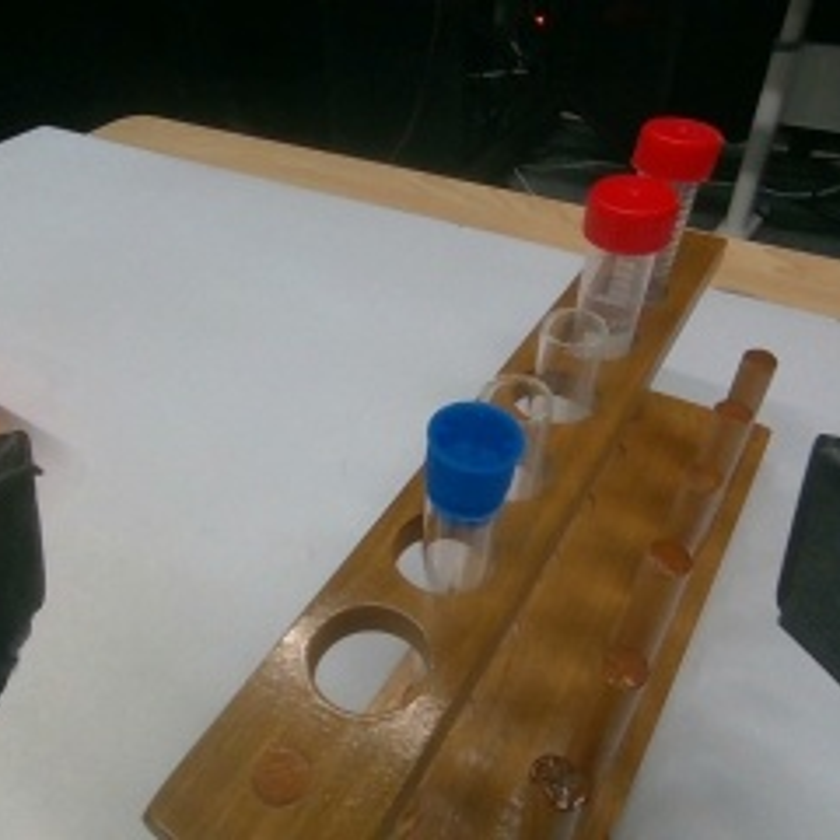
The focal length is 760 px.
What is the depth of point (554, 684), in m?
0.210
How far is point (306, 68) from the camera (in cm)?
156.6
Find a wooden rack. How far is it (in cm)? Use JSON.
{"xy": [495, 708], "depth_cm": 20.7}
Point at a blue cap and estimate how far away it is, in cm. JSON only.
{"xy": [474, 432], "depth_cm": 13.0}
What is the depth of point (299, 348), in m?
0.369
